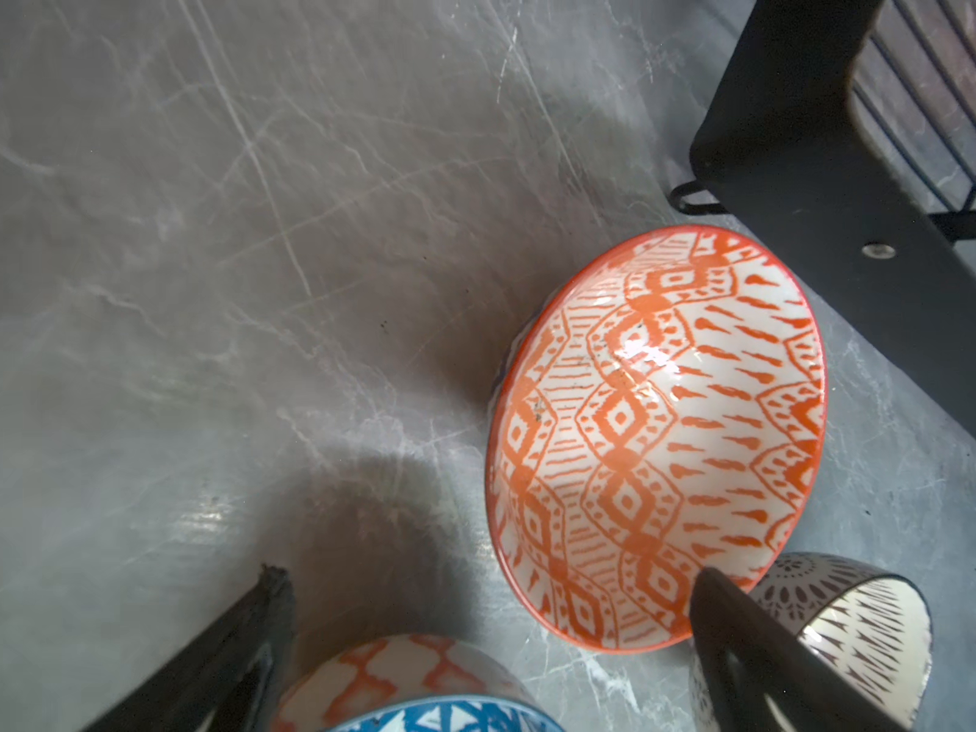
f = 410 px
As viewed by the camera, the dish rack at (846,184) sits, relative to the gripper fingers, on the right.
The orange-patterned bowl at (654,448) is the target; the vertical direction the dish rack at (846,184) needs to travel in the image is down.
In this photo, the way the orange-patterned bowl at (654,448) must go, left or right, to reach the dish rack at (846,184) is right.
